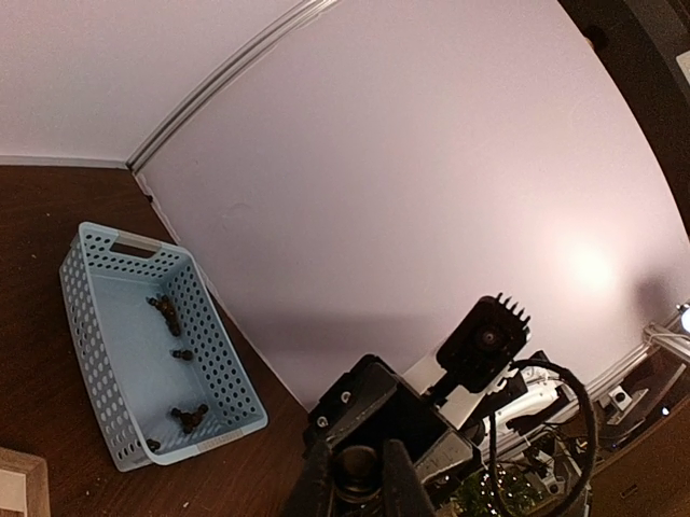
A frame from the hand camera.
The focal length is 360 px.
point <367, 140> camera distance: 651 millimetres
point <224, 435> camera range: 363 millimetres
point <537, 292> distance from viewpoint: 667 millimetres
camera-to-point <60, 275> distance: 357 millimetres
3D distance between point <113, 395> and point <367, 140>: 577 millimetres
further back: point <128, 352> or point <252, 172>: point <252, 172>
